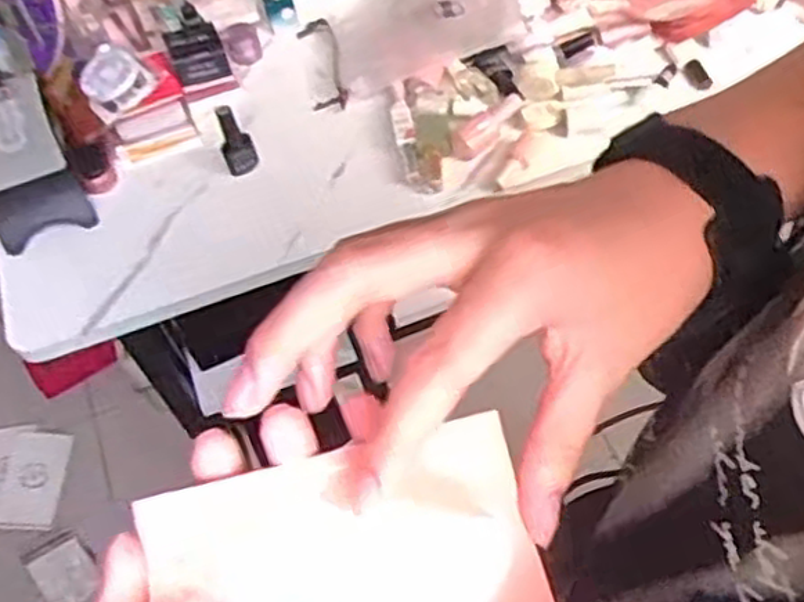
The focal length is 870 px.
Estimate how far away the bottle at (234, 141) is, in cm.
80.7
